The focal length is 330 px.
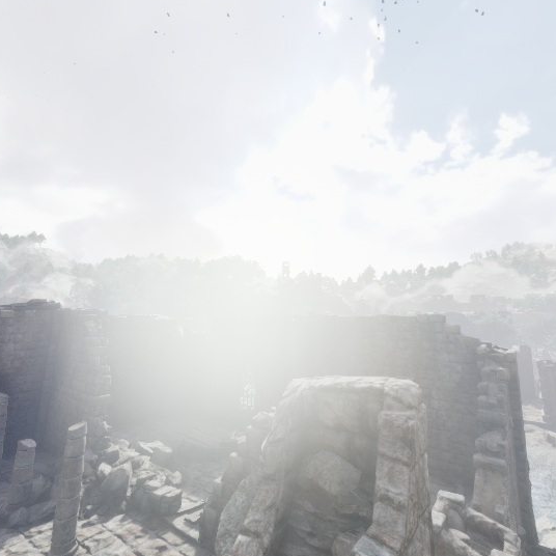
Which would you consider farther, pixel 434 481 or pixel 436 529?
pixel 434 481

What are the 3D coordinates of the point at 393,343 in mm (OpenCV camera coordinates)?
(5704, 3291, 16908)

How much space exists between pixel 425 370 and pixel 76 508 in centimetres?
1425

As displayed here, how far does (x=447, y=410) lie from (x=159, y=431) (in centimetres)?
1576

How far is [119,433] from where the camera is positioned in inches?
770

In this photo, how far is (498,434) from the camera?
11489 mm

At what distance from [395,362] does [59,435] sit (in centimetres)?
1661

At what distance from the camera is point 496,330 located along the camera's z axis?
74.6m

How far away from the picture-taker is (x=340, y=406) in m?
3.03

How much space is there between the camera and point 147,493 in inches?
471

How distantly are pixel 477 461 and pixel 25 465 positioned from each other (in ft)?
48.9

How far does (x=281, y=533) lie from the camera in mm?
2825

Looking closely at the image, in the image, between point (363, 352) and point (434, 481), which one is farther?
point (363, 352)

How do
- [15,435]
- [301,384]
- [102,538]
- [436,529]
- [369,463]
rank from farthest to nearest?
[15,435] > [102,538] > [436,529] > [301,384] > [369,463]

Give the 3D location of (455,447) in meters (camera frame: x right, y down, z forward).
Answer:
(7.58, 7.27, 14.97)

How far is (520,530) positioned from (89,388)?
56.4ft

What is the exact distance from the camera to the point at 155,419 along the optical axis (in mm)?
22242

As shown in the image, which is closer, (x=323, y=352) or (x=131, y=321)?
(x=323, y=352)

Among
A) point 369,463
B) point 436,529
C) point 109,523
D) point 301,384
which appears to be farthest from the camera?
point 109,523

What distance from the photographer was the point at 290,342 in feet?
65.7

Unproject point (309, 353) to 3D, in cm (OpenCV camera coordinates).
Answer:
(180, 439, 1964)

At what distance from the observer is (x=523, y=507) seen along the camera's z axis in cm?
1330

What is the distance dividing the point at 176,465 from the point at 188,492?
7.63 feet
